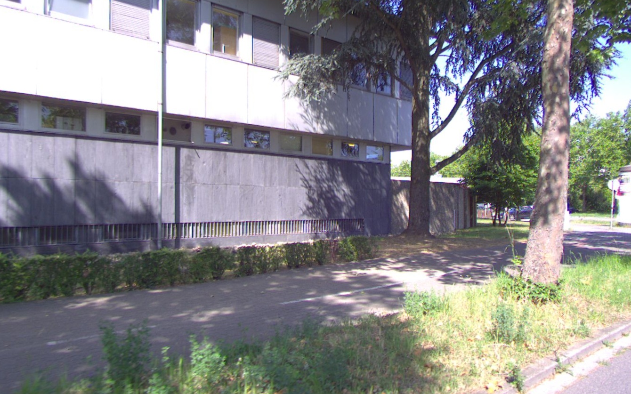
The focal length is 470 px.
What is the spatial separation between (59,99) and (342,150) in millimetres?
13457

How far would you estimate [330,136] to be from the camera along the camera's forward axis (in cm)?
1769

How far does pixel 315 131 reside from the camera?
1659cm

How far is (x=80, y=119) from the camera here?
12.1 meters

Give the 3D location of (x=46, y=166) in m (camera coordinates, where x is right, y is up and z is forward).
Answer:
(-6.68, 0.72, 11.30)

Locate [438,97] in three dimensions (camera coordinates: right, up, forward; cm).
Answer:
(358, 279, 1381)

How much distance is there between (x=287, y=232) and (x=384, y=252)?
184 inches

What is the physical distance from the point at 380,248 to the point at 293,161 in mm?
4759

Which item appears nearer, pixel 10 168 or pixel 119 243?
pixel 10 168

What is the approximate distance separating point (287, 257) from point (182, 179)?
5.36 metres

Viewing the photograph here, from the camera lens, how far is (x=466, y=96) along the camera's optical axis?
1481cm

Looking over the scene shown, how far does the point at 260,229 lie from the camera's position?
15691 mm

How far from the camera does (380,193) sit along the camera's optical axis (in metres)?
19.7

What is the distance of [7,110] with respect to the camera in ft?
40.5

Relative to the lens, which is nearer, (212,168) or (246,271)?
(246,271)

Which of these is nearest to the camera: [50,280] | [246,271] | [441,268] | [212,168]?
[50,280]

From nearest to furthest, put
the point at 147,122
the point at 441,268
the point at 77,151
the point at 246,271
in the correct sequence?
the point at 246,271 → the point at 441,268 → the point at 77,151 → the point at 147,122

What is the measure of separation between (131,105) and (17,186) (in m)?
3.36

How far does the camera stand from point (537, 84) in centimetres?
1621

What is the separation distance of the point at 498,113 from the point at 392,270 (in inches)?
379

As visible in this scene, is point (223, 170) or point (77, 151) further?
point (223, 170)

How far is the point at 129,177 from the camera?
1265 centimetres

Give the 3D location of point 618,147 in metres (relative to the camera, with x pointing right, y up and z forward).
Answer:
(45.61, 7.18, 72.81)
